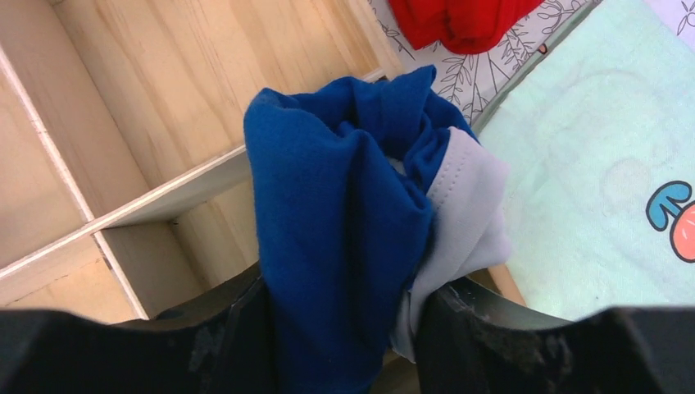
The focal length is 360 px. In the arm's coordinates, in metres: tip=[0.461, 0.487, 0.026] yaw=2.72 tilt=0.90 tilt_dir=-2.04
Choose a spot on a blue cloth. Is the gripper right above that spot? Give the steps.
Blue cloth: pixel (343, 211)
Where the gripper would land: (349, 244)
Error right in the image ≈ -0.005 m
Error up in the image ≈ 0.014 m
Image right, in the arm's axes = (cos(yaw), sin(yaw)) = (cos(2.72), sin(2.72)) = (-0.912, 0.409)
Image up, in the arm's axes = (-sin(yaw), cos(yaw)) = (-0.409, -0.912)
Move = error right × image right + error up × image up = -0.005 × (-0.912, 0.409) + 0.014 × (-0.409, -0.912) = (-0.001, -0.015) m
New position = tip + move = (0.461, 0.487) + (-0.001, -0.015) = (0.460, 0.472) m
Length of the move = √((-0.001)² + (-0.015)²) = 0.015 m
Lined up (within 0.02 m)? 0.015 < 0.02, so yes
